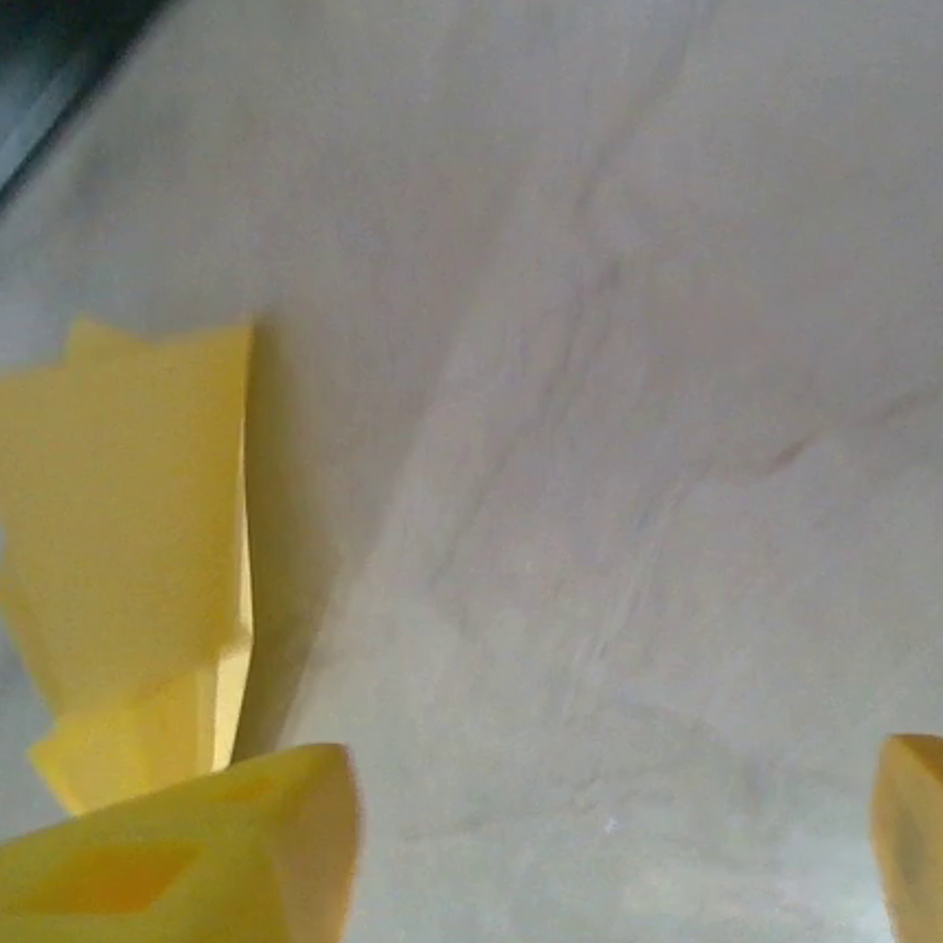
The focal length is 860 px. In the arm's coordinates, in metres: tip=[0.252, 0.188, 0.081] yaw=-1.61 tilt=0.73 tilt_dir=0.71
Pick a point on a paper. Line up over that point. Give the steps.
Paper: at (110, 450)
Spot straight below the gripper: (829, 671)
Offset right in the picture ≈ -0.174 m
Offset up in the picture ≈ 0.047 m
Picture right, in the arm's axes = (cos(yaw), sin(yaw)) = (cos(-1.61), sin(-1.61)) = (-0.039, -0.999)
Picture up, in the arm's axes = (-sin(yaw), cos(yaw)) = (0.999, -0.039)
Move = offset right × picture right + offset up × picture up = -0.174 × (-0.039, -0.999) + 0.047 × (0.999, -0.039) = (0.054, 0.172) m
New position = tip + move = (0.252, 0.188) + (0.054, 0.172) = (0.306, 0.360) m
Distance to move = √(0.054² + 0.172²) = 0.180 m
Lined up before moving (within 0.02 m)? 0.180 ≥ 0.02, so no
